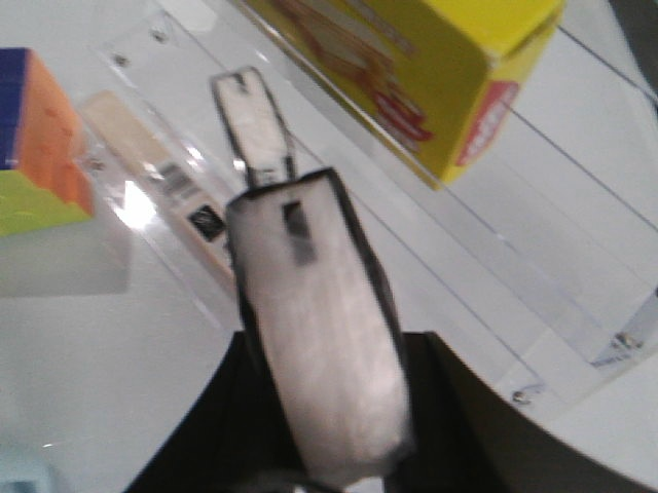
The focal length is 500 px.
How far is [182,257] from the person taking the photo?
37.7 centimetres

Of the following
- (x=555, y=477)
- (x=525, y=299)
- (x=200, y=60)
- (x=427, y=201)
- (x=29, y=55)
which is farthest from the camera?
(x=200, y=60)

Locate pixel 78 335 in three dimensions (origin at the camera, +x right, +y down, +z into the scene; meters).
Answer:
(-0.171, 0.070, 0.353)

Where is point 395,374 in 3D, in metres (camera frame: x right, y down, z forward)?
(0.011, 0.023, 0.082)

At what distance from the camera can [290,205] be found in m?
0.089

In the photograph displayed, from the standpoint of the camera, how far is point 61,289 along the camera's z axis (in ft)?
1.198

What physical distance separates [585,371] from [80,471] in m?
0.343

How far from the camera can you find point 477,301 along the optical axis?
0.376m

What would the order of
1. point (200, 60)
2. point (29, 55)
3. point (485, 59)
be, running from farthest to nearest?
point (200, 60), point (29, 55), point (485, 59)

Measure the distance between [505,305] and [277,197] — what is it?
32.4cm

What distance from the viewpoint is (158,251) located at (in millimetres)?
378

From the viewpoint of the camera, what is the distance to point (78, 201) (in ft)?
1.173

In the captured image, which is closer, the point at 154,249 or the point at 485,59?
the point at 485,59

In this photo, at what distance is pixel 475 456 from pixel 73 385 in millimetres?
333

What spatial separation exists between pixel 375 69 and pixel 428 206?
20.3 cm

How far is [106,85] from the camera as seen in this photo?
422 millimetres

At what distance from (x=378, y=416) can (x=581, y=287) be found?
1.166 ft

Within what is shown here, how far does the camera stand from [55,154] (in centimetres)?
32.8

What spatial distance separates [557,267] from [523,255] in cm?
2.7

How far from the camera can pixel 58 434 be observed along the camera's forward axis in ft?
1.078

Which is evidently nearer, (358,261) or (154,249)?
(358,261)

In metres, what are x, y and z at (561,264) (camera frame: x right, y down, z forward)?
(0.181, 0.023, 0.391)

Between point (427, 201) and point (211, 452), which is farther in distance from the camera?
point (427, 201)
